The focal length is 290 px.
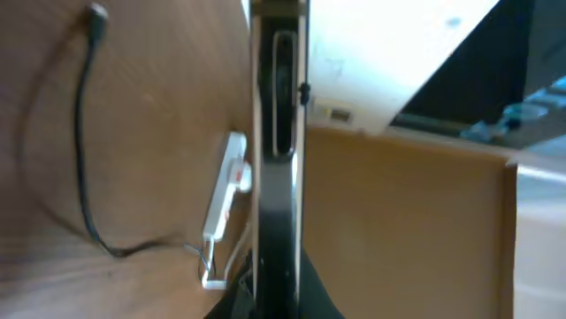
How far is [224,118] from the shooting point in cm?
52.1

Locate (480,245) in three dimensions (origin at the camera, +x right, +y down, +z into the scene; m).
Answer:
(0.578, 0.247, 0.831)

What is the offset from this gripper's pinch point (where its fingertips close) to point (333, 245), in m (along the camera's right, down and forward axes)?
(0.152, 0.221, 0.760)

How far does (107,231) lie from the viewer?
0.27m

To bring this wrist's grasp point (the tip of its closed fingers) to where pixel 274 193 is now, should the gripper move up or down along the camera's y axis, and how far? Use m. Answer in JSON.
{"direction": "up", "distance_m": 0.027}

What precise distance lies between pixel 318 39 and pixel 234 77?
0.17 metres

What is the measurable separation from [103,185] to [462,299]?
0.94 meters

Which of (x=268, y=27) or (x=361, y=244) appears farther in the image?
(x=361, y=244)

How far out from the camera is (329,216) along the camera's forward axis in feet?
2.88

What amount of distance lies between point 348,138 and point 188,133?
65.1cm

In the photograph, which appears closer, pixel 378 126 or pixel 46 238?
pixel 46 238

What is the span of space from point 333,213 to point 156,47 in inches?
28.05

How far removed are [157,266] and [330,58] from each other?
0.49m

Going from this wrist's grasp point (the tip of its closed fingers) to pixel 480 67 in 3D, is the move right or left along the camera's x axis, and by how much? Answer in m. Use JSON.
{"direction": "right", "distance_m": 0.404}

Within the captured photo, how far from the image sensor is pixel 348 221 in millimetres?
871

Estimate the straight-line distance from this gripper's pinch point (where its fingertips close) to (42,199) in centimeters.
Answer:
19.1

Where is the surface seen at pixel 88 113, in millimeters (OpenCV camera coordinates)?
(-149, -36, 219)

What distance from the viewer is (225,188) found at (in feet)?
1.80

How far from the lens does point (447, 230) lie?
2.784ft

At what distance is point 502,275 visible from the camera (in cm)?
79.9

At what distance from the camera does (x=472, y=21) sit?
0.43 meters

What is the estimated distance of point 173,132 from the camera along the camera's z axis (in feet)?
1.16

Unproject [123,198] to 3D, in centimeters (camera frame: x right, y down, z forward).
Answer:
(-15.7, 3.7, 28.0)

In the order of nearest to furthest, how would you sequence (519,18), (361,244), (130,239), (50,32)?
(50,32), (130,239), (519,18), (361,244)

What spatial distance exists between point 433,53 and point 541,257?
215.4 centimetres

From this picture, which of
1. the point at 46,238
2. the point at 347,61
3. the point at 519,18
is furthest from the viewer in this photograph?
the point at 347,61

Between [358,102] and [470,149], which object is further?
[470,149]
